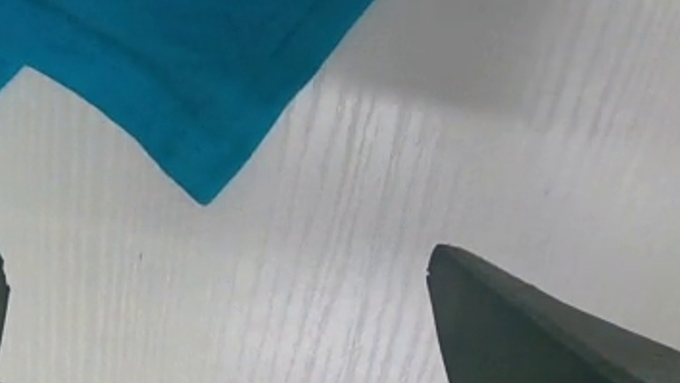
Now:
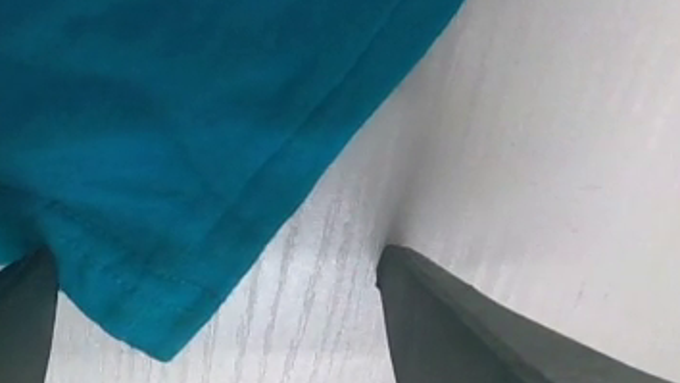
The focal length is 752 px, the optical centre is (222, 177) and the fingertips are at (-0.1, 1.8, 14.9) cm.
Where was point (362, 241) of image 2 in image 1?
[366, 121]
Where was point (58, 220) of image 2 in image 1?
[138, 69]
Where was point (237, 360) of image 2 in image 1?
[266, 221]
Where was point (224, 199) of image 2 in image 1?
[254, 66]
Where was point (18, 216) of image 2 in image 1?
[114, 64]
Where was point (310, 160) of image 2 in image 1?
[318, 40]
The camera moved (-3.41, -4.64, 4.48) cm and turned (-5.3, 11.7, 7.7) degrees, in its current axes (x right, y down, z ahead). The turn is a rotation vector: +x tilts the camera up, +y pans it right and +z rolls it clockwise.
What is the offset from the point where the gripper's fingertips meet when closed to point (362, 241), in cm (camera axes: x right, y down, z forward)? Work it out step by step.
Same point in image 1: (366, 121)
Lens distortion: small
Corrected for the turn = (366, 121) rotated by (5.3, -11.7, -7.7) degrees = (198, 43)
Disparity in y = 43 - 241 = -198 px
Pixels from centre = 43 - 177 = -134 px
Depth = (focal length * move down - pixels from centre * move ahead) / disparity = (752 * (-4.64) - (-134) * 4.48) / (-198) = (-3489.28 - (-600.32)) / (-198) = -2888.96 / (-198) = 14.6 cm
Right of the camera = (x - centre x) * depth / focal length = (362 - 222) * 14.6 / 752 = 2.7 cm
Down from the camera = (y - centre y) * depth / focal length = (241 - 177) * 14.6 / 752 = 1.2 cm
From the fingertips = (right, down, depth) - fingertips = (2.7, 1.2, 14.6) - (-0.1, 1.8, 14.9) = (2.8, -0.6, -0.3) cm
Between the fingers? maybe
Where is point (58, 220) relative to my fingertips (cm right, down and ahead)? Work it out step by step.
Same point in image 1: (138, 69)
Lens distortion: small
Corrected for the turn = (138, 69) rotated by (5.3, -11.7, -7.7) degrees = (-46, 14)
Disparity in y = 14 - 220 = -206 px
Pixels from centre = 14 - 177 = -163 px
Depth = (focal length * move down - pixels from centre * move ahead) / disparity = (752 * (-4.64) - (-163) * 4.48) / (-206) = (-3489.28 - (-730.24)) / (-206) = -2759.04 / (-206) = 13.4 cm
Right of the camera = (x - centre x) * depth / focal length = (58 - 222) * 13.4 / 752 = -2.9 cm
Down from the camera = (y - centre y) * depth / focal length = (220 - 177) * 13.4 / 752 = 0.8 cm
From the fingertips = (right, down, depth) - fingertips = (-2.9, 0.8, 13.4) - (-0.1, 1.8, 14.9) = (-2.8, -1.0, -1.5) cm
Between the fingers? no
